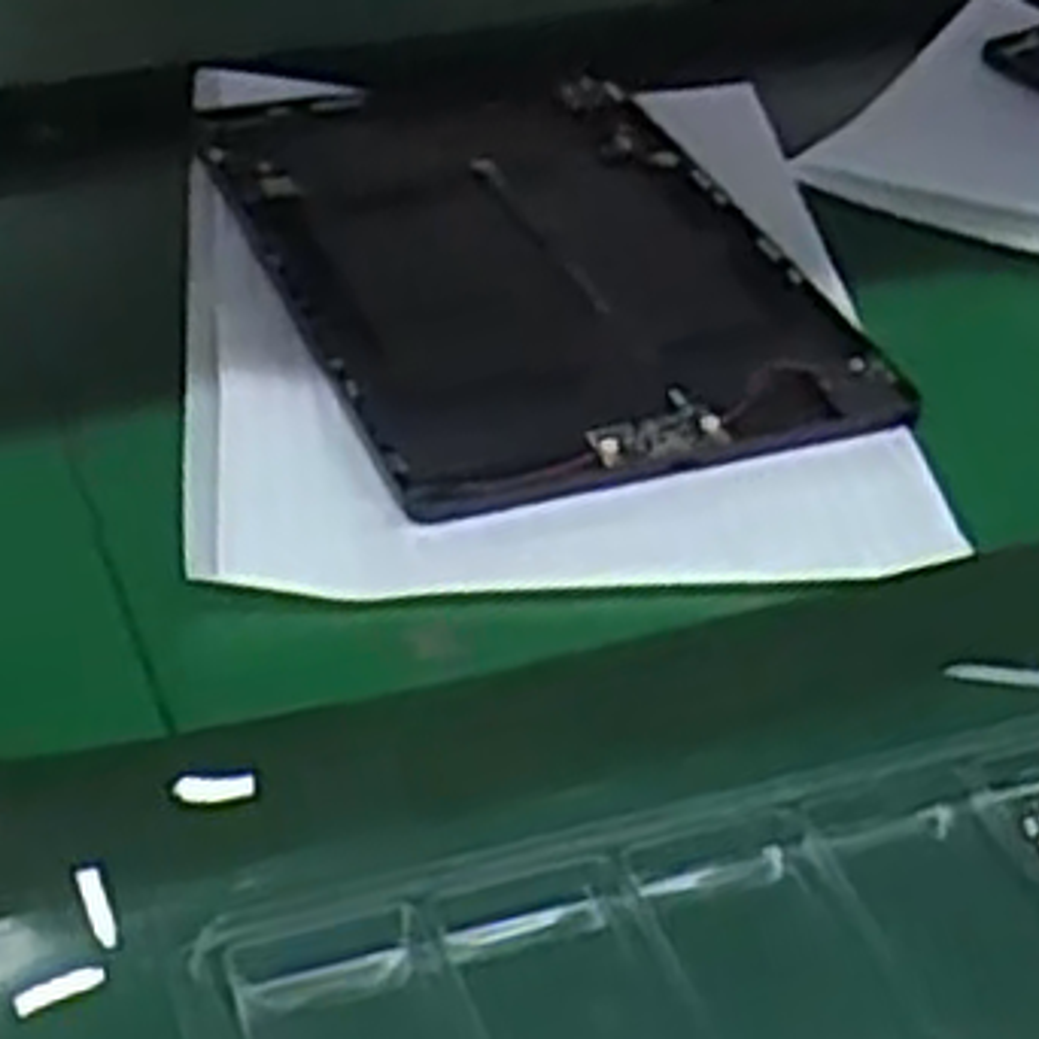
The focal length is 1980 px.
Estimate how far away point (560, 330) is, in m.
0.625
